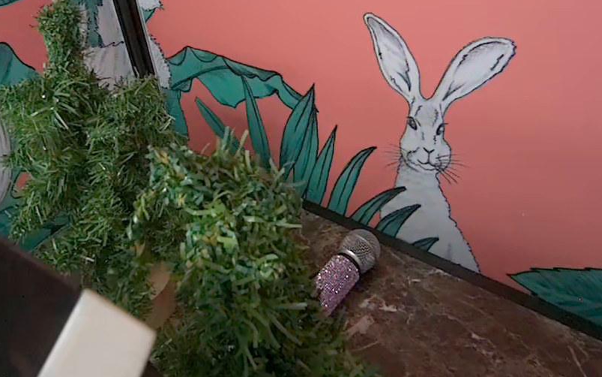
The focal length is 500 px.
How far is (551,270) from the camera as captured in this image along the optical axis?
65.7cm

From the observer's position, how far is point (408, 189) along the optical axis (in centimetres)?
71.9

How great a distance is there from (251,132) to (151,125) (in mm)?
330

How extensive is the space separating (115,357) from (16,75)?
76.8 centimetres

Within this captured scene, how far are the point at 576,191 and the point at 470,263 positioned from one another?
0.571 ft

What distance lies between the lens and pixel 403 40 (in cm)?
60.7

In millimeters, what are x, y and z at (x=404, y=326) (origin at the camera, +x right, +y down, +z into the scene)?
(115, 150, 636)

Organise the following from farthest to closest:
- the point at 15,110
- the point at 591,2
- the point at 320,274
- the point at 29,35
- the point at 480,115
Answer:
the point at 29,35 > the point at 320,274 > the point at 480,115 > the point at 591,2 > the point at 15,110

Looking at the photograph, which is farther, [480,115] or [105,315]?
[480,115]

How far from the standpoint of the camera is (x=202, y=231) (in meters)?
0.181

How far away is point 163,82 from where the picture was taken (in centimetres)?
92.2

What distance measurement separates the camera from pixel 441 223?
718 millimetres

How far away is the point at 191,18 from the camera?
2.594 ft

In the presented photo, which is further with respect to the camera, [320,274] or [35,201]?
[320,274]

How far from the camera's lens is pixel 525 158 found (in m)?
0.601

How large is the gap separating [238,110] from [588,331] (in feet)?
1.777

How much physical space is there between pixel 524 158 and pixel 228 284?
0.486 meters

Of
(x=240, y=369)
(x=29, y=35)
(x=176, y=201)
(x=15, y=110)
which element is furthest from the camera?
(x=29, y=35)

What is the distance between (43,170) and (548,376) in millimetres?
548

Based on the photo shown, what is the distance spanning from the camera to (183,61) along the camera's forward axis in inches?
33.77

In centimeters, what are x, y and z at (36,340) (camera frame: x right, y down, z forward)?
(-5.4, 2.9, 9.7)

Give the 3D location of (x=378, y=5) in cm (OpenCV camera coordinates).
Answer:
(8.6, -20.0, 60.2)
